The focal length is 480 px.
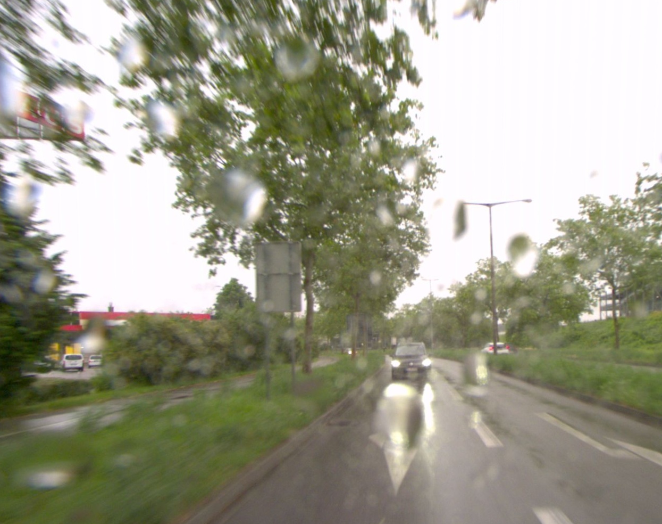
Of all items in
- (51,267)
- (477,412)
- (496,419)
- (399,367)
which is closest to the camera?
(496,419)

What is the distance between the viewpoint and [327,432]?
9399mm

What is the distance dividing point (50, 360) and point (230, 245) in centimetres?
615

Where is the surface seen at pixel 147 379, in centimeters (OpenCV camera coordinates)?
(-719, 484, 2068)

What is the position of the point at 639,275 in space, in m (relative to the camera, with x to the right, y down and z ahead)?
(20.87, 0.65, 29.84)

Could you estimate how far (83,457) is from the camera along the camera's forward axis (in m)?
7.61

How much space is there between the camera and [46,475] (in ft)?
21.1

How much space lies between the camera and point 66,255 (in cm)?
1504

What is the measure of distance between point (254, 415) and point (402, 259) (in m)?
21.6

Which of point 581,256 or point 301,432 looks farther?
point 581,256

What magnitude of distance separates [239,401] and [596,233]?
98.4 ft

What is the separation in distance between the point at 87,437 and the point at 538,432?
8.03 meters

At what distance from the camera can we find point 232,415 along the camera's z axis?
34.2 ft

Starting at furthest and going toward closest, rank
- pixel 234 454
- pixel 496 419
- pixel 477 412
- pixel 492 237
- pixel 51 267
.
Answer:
pixel 492 237
pixel 51 267
pixel 477 412
pixel 496 419
pixel 234 454

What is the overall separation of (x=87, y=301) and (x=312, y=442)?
8.28 metres

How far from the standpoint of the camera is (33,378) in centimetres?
1301

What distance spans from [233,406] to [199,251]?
769cm

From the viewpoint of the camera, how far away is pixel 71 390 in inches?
941

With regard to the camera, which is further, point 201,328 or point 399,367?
point 201,328

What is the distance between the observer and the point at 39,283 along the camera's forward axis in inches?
516

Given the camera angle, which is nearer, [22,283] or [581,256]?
[22,283]

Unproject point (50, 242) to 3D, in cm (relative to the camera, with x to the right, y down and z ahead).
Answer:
(-699, -34, 1422)

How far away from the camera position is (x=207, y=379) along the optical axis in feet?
85.7
